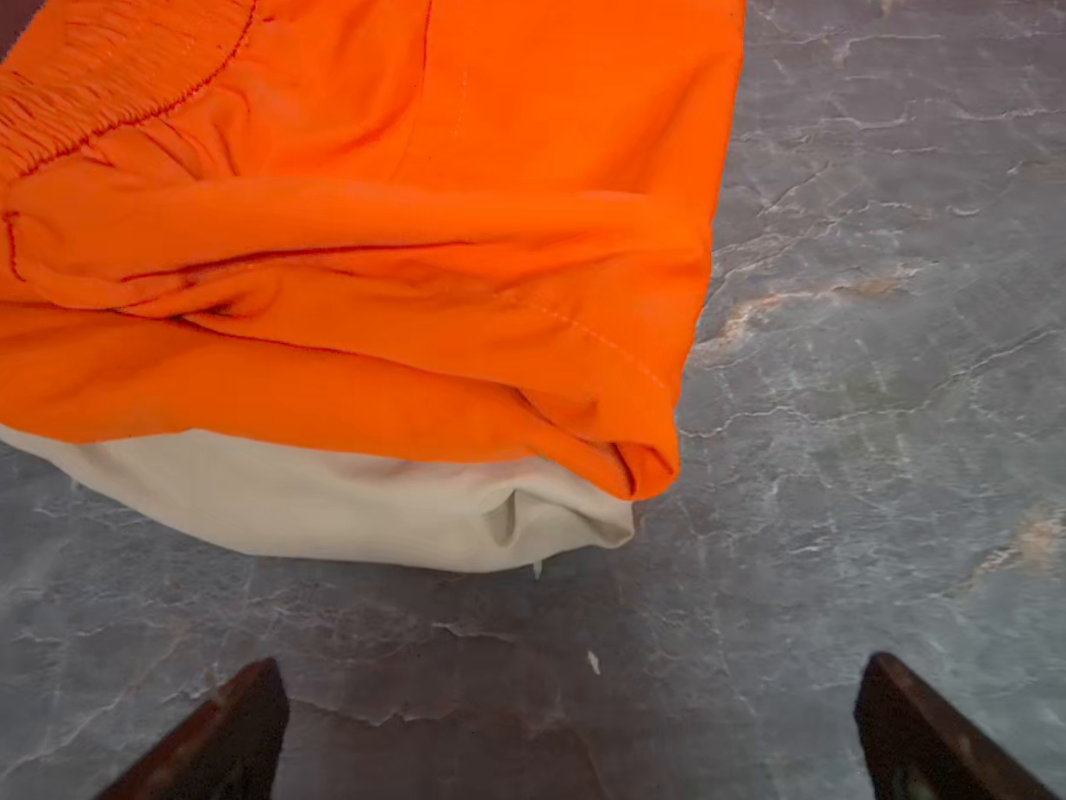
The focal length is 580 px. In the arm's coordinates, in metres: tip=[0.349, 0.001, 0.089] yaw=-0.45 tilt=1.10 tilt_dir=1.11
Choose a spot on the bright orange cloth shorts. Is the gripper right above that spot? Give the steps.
Bright orange cloth shorts: at (320, 187)
Where the gripper would land: (559, 740)
Error right in the picture ≈ -0.067 m
Error up in the picture ≈ 0.119 m
Picture right, in the arm's axes = (cos(yaw), sin(yaw)) = (cos(-0.45), sin(-0.45)) = (0.900, -0.435)
Picture up, in the arm's axes = (-sin(yaw), cos(yaw)) = (0.435, 0.900)
Move = error right × picture right + error up × picture up = -0.067 × (0.900, -0.435) + 0.119 × (0.435, 0.900) = (-0.009, 0.136) m
Goal = tip + move = (0.349, 0.001) + (-0.009, 0.136) = (0.340, 0.137) m
Length of the move = √((-0.009)² + 0.136²) = 0.136 m
Lined up (within 0.02 m)? 0.136 ≥ 0.02, so no
